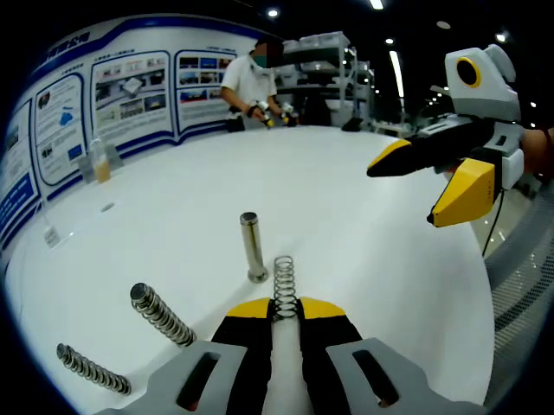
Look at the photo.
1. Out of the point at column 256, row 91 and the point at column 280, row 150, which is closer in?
the point at column 280, row 150
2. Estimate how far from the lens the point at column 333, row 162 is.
43.1 centimetres
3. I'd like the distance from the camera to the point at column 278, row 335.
9.9 centimetres
